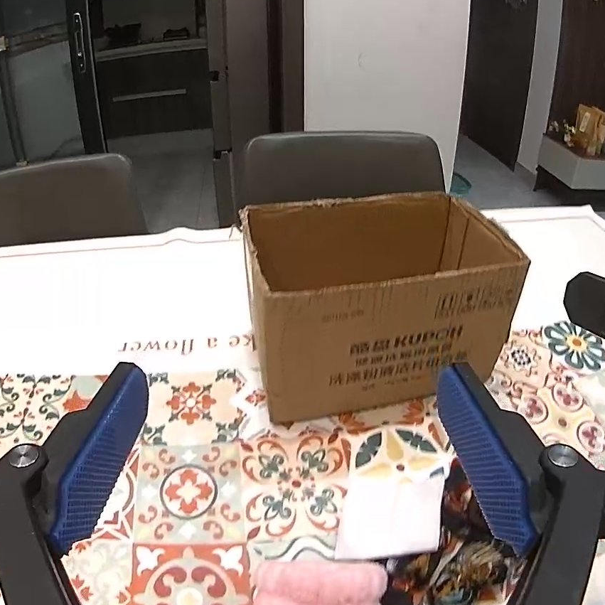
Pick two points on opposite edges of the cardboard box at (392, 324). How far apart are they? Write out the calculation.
Physical size ≈ 20.7 cm
Endpoints: (381, 195), (400, 402)
Size in pixels = √((400 - 381)² + (402 - 195)²) = 208 px
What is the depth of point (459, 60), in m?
1.364
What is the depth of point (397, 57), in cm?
134.2
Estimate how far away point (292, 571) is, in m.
0.217
